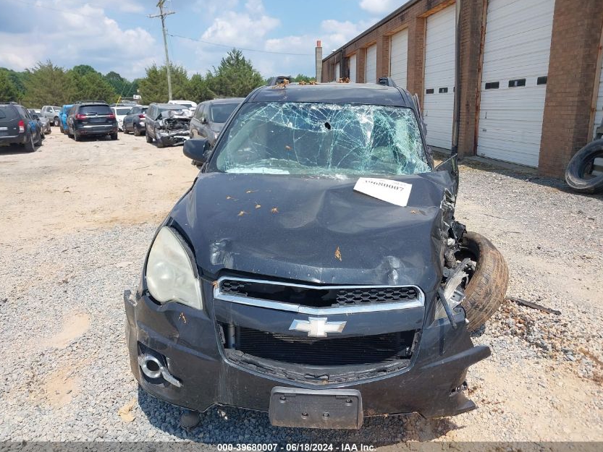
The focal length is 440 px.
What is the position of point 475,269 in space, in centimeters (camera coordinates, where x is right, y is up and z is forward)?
(138, -34, 353)

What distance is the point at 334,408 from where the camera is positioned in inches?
75.7

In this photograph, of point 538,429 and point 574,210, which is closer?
point 538,429

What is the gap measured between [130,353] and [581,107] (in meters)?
9.56

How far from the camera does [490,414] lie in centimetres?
260

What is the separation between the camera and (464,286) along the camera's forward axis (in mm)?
3560

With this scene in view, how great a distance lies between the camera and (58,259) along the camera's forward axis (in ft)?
17.1

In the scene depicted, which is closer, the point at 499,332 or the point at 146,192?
the point at 499,332

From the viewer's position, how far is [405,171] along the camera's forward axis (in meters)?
3.30

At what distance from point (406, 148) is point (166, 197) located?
638 centimetres

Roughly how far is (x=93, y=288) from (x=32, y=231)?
120 inches

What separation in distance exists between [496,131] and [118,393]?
11.9 meters

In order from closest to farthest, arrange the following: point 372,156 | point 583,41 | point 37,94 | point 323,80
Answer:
point 372,156
point 583,41
point 323,80
point 37,94

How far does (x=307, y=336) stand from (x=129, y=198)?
7756 mm

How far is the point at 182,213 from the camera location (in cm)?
259

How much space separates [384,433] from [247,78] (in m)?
59.0

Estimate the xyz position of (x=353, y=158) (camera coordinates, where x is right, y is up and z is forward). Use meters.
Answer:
(0.40, 0.52, 3.42)

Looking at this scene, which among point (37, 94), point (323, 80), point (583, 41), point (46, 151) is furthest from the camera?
point (37, 94)

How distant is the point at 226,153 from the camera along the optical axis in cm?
349

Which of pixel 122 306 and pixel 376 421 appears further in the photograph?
pixel 122 306

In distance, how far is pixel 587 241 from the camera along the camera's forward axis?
5.49 metres

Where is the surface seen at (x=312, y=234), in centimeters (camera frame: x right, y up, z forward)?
(6, -4, 226)

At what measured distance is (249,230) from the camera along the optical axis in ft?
7.54
